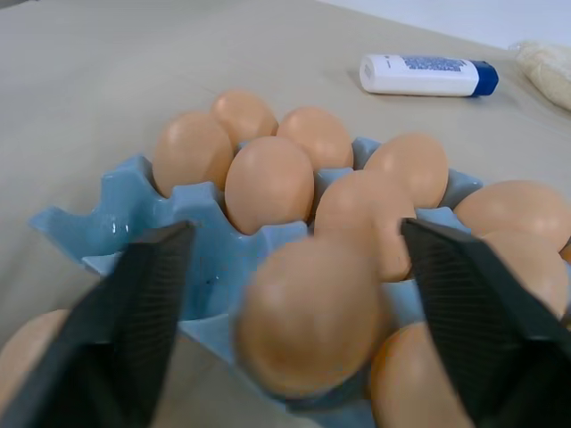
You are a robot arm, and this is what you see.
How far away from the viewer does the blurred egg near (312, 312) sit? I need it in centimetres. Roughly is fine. 10
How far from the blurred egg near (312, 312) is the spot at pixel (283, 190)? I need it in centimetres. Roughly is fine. 8
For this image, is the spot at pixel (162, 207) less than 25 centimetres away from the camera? yes
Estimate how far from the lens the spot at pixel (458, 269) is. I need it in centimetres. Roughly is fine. 7
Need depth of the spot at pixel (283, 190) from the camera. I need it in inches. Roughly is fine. 7
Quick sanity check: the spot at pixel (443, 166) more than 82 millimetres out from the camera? yes
